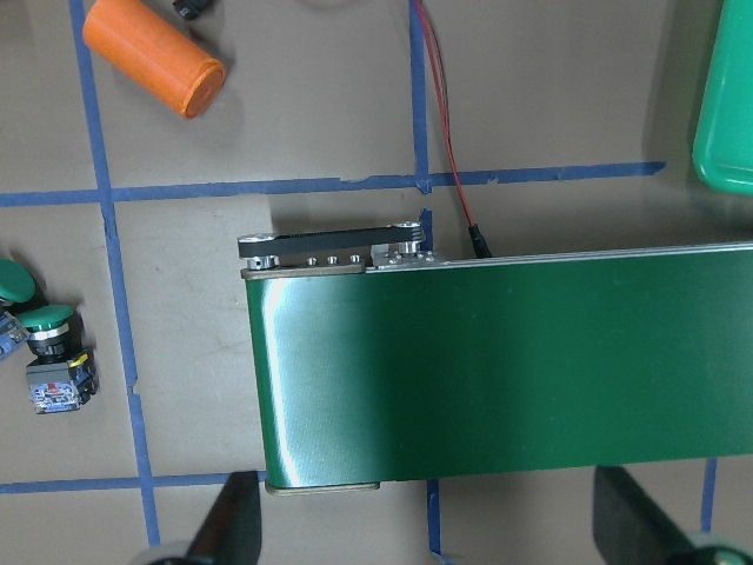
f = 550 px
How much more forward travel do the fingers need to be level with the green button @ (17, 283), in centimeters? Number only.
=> 24.2
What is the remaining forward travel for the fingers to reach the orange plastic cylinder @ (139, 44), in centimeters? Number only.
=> 21.0
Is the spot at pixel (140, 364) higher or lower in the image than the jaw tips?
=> higher
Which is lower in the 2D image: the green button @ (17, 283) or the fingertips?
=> the fingertips
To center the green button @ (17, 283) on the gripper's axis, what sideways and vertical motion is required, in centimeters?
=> left: 28.1, then up: 3.1
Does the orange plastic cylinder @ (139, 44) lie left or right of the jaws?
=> left
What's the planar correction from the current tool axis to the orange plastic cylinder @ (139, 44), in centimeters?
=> left: 16.8, then up: 18.9
